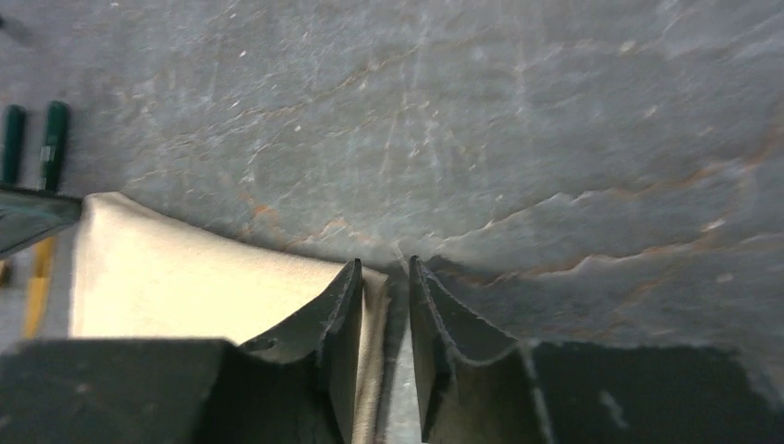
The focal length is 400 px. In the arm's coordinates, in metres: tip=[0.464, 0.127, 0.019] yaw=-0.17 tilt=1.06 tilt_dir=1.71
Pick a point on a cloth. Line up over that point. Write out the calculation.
Cloth: pixel (170, 281)
Spot straight below the gripper: (399, 267)
Gap right in the image ≈ -0.145 m
Gap up in the image ≈ -0.010 m
Image right, in the arm's axes = (cos(yaw), sin(yaw)) = (cos(-0.17), sin(-0.17)) = (0.986, -0.169)
Image up, in the arm's axes = (-sin(yaw), cos(yaw)) = (0.169, 0.986)
Move = gap right · image right + gap up · image up = -0.145 · (0.986, -0.169) + (-0.010) · (0.169, 0.986) = (-0.145, 0.015) m
New position = tip + move = (0.464, 0.127) + (-0.145, 0.015) = (0.319, 0.142) m
Distance to move = √((-0.145)² + 0.015²) = 0.146 m
Lined up to begin with (within 0.02 m)? 0.146 ≥ 0.02, so no
